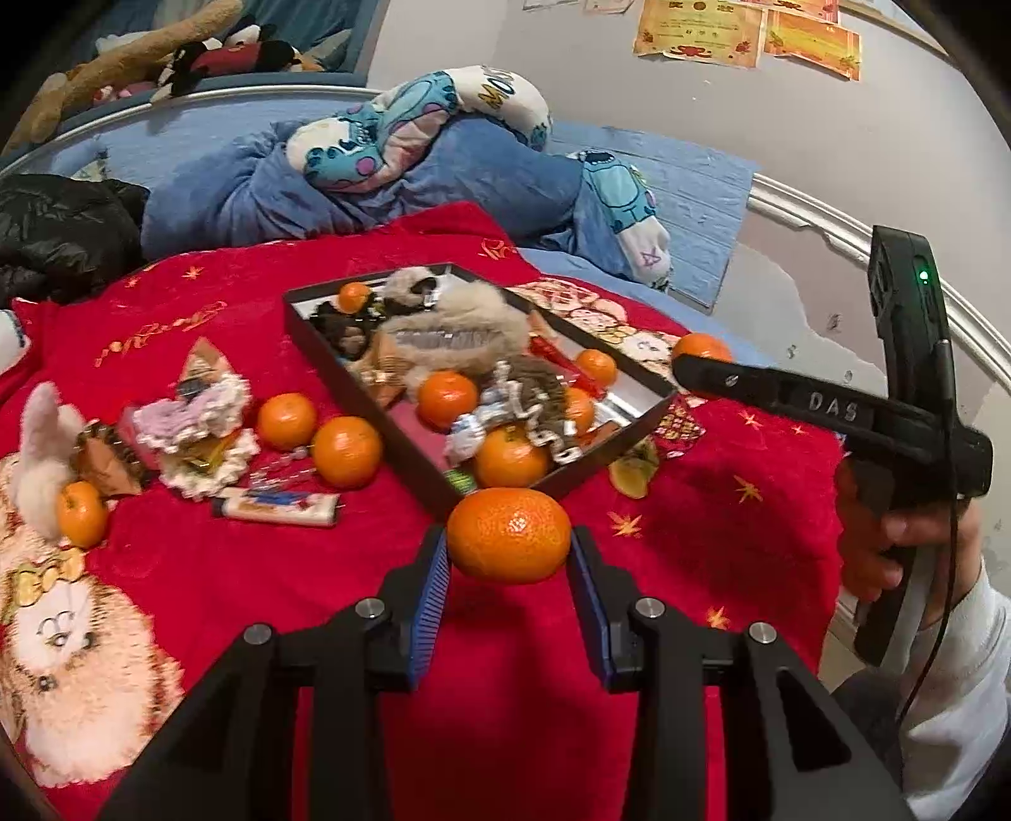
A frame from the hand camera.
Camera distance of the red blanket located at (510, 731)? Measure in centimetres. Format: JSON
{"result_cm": 12.2}
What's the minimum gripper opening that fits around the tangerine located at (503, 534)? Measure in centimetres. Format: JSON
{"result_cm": 3.6}
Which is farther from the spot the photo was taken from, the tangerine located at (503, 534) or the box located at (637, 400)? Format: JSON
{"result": "box"}
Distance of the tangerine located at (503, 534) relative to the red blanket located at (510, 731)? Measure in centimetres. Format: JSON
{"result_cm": 9.5}
